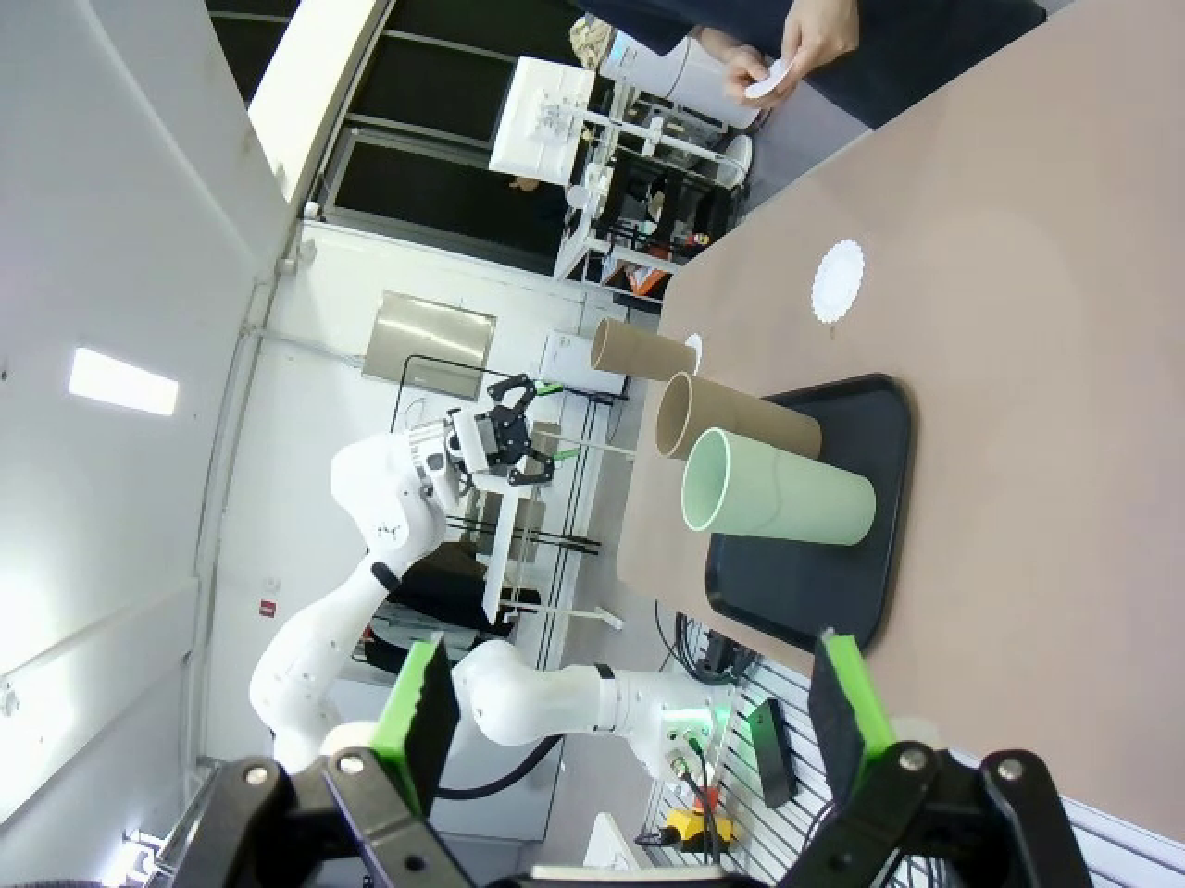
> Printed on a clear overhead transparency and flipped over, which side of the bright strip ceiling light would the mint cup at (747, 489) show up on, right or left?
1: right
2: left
2
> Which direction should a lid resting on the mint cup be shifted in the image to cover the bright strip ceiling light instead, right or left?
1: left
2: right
1
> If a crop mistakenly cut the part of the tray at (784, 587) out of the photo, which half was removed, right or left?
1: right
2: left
1
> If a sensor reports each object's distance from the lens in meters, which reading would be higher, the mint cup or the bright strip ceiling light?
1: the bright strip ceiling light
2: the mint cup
1
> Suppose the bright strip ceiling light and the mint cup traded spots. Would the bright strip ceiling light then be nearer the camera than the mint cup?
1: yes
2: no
1
